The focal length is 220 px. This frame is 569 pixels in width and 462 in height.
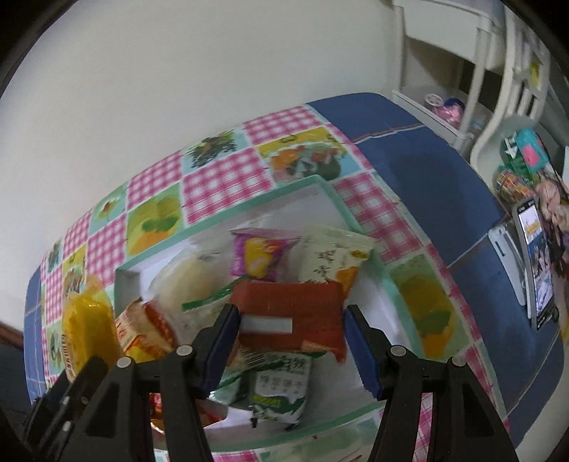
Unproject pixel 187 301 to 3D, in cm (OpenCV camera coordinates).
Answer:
(-9.2, 4.6, 17.9)

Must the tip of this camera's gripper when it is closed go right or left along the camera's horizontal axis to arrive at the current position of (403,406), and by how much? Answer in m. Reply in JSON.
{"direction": "right", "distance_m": 0.032}

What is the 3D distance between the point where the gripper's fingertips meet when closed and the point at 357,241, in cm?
9.6

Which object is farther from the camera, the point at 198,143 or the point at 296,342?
the point at 198,143

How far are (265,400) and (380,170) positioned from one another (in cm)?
29.5

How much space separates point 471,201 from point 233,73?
1.405 feet

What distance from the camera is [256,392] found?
5.75 inches

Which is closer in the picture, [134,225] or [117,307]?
[117,307]

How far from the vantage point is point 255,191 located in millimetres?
273

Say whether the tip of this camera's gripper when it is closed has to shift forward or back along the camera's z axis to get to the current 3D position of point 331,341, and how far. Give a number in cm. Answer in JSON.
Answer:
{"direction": "back", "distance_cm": 2.5}

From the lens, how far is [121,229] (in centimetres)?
28.9

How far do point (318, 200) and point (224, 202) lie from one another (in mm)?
120

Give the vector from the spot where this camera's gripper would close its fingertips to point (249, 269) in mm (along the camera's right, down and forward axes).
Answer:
(-33, -20, 46)

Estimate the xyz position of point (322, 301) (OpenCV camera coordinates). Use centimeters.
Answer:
(1.8, 2.7, 11.2)

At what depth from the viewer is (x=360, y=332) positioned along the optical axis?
0.086 meters

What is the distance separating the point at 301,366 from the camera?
0.151 metres

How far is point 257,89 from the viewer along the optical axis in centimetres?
31.7

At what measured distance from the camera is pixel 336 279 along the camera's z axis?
0.594 feet

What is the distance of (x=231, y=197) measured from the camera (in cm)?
27.5

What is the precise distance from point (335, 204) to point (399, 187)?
10.1 centimetres

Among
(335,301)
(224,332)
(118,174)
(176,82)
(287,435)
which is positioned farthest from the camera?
(118,174)

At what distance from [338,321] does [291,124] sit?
13.16 inches

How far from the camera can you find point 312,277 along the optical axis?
189 millimetres

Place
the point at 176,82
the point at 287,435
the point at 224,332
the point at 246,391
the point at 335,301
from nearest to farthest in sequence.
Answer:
1. the point at 224,332
2. the point at 335,301
3. the point at 287,435
4. the point at 246,391
5. the point at 176,82

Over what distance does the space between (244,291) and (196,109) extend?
35.8 cm

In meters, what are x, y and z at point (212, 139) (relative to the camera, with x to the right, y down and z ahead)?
(-0.137, -0.200, 0.341)

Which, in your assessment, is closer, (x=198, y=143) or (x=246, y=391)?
(x=246, y=391)
